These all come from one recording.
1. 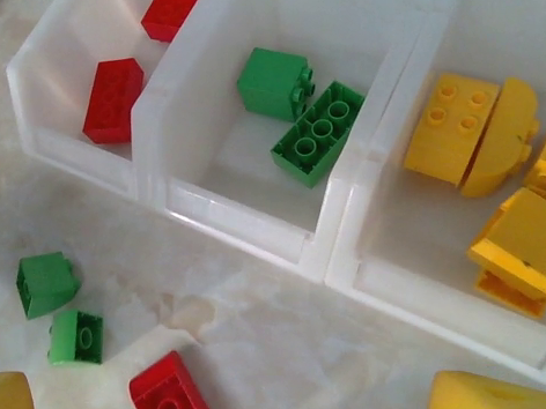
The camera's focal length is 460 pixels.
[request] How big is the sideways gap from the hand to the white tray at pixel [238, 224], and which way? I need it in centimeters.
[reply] right: 0.6 cm
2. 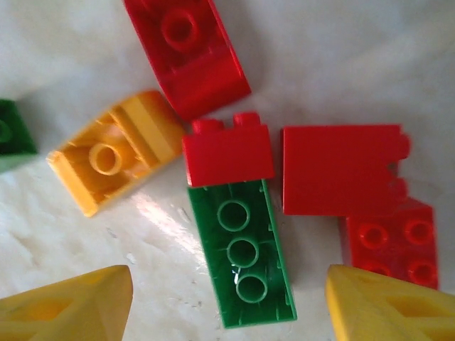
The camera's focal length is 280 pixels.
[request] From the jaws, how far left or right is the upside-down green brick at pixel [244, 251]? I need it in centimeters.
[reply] right: 0.7 cm
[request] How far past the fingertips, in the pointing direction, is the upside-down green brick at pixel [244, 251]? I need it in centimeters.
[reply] 2.4 cm
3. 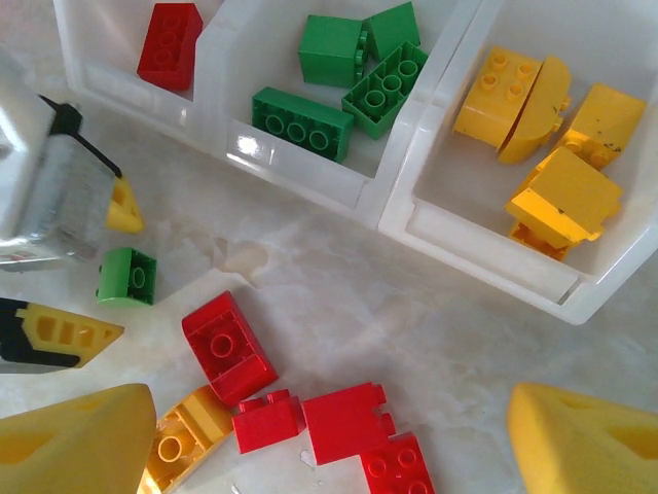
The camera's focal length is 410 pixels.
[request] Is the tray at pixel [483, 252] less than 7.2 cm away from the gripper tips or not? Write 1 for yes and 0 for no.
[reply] 0
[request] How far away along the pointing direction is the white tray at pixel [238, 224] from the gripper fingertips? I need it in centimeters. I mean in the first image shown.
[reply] 16.6 cm
